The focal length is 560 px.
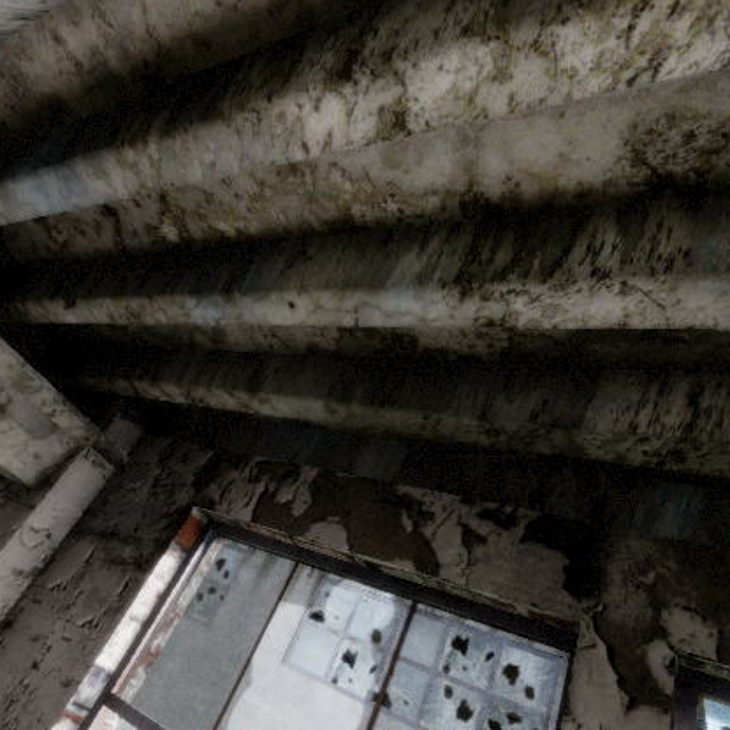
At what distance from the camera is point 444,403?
1793 millimetres

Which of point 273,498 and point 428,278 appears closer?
point 428,278

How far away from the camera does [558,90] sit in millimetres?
929

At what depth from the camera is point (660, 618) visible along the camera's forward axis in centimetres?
166

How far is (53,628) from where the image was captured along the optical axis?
8.10 ft

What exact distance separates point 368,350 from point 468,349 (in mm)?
380

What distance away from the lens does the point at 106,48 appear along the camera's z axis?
1.43 meters

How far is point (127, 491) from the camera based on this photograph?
293 centimetres

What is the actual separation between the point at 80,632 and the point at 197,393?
1.15 metres

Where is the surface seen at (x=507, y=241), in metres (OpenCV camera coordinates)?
(0.32, -0.29, 1.32)

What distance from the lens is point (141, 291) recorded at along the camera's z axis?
202 cm

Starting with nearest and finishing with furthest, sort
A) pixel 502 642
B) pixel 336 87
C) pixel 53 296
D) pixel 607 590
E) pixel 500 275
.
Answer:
pixel 336 87, pixel 500 275, pixel 607 590, pixel 53 296, pixel 502 642

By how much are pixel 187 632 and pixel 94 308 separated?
46.5ft

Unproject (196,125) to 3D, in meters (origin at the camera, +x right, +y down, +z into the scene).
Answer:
(-0.40, -0.56, 1.29)

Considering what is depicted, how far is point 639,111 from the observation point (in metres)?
1.06

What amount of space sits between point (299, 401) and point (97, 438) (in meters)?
1.47

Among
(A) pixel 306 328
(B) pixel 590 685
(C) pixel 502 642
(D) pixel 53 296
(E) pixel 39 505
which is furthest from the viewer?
(C) pixel 502 642

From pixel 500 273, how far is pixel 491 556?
1097 mm

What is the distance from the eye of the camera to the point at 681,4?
78 centimetres

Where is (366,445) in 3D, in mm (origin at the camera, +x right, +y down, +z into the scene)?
(-1, 349, 2461)

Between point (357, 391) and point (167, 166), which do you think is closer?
point (167, 166)

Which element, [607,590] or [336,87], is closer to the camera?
[336,87]

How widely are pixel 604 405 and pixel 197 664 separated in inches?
573
